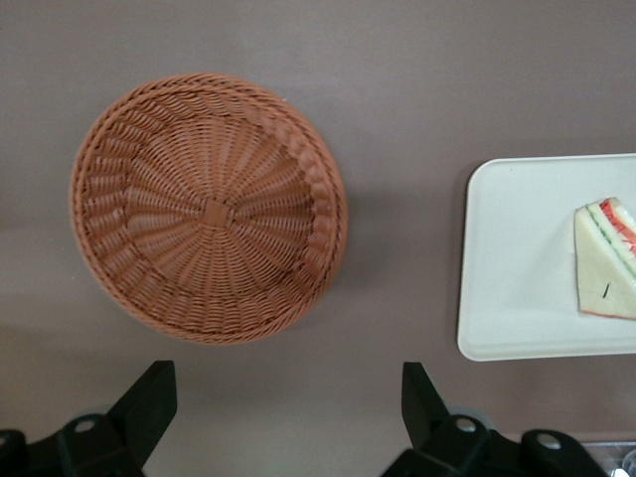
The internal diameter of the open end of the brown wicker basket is 10.8 inches.
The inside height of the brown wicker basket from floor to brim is 1.9 inches.
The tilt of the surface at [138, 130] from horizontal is 58°.
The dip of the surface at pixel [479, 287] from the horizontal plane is 1°.
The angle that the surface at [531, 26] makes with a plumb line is 90°.
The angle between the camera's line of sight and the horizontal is 74°.
